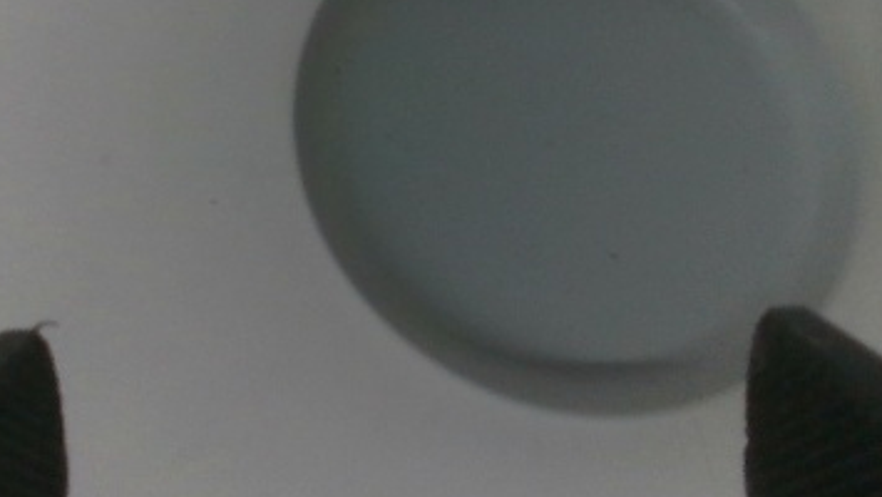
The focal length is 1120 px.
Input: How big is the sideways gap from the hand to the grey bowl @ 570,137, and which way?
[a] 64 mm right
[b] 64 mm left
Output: [a]
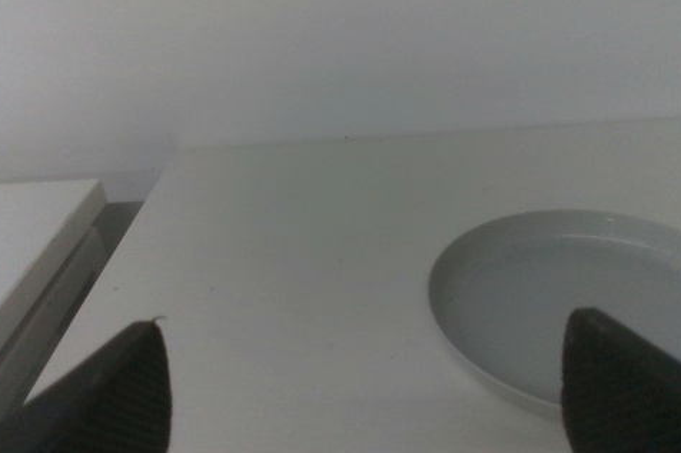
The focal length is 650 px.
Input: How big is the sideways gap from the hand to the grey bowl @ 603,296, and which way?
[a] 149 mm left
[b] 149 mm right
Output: [b]
